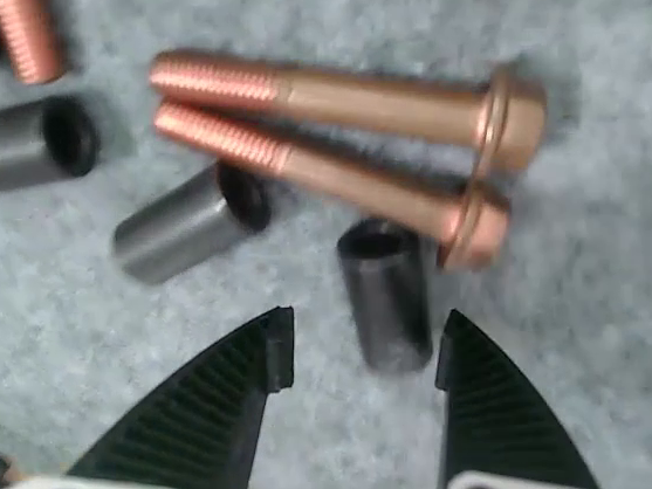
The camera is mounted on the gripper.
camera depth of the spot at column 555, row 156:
10.6 centimeters
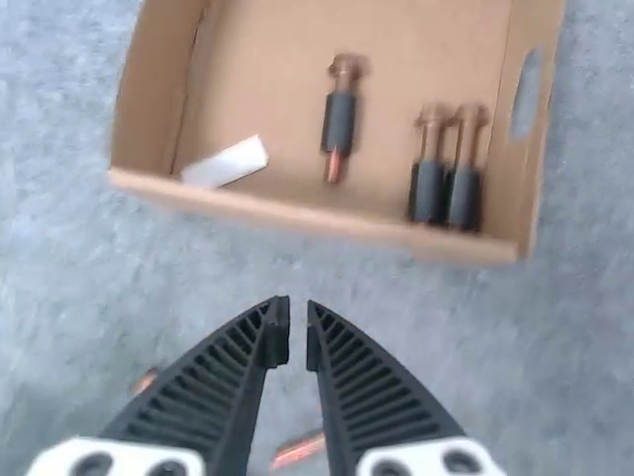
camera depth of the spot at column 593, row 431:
24.7 centimeters
